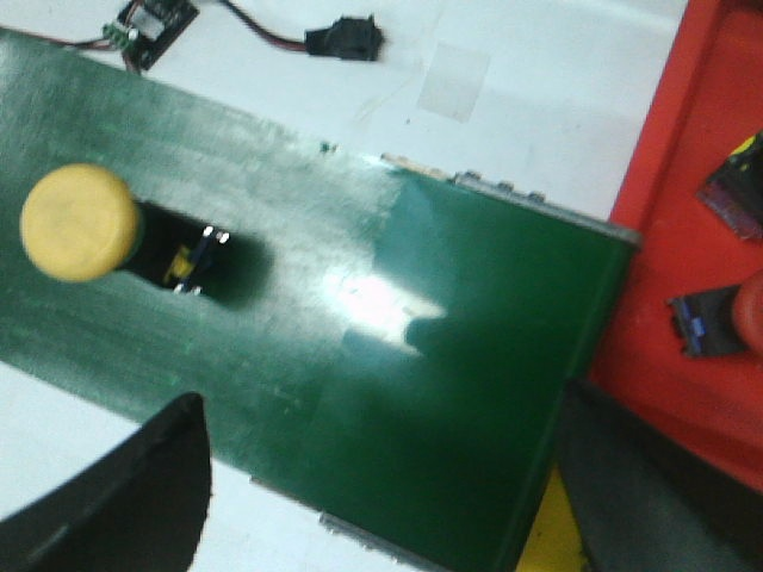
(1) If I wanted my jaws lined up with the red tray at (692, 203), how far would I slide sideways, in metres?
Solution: 0.153 m to the right, more or less.
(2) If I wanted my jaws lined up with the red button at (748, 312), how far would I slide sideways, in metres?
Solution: 0.133 m to the right, more or less.
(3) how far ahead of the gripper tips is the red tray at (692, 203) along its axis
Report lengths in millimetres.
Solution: Roughly 193 mm.
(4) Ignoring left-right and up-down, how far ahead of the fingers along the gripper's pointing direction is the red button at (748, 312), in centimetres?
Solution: Around 10.3 cm forward.
